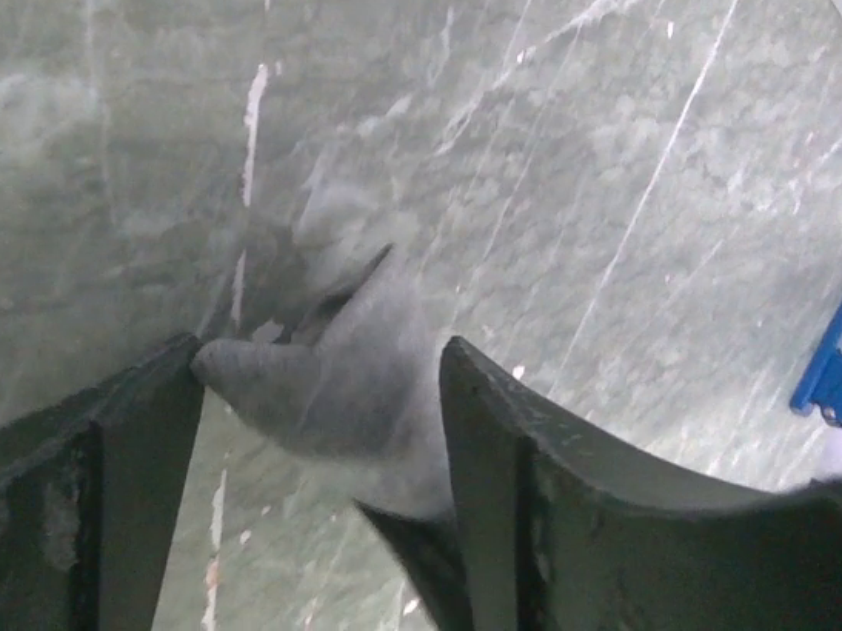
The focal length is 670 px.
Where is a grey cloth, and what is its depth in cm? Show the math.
Position in the image: (331, 391)
Endpoints: (302, 320), (409, 516)
Size in pixels = √((409 - 302)² + (516 - 320)²) = 223 px
Actual size ≈ 5.6 cm
Depth = focal length × actual size / size in pixels = 670 × 5.6 / 223 = 16.8 cm
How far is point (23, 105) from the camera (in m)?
0.116
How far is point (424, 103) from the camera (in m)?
0.172
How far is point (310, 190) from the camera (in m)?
0.159
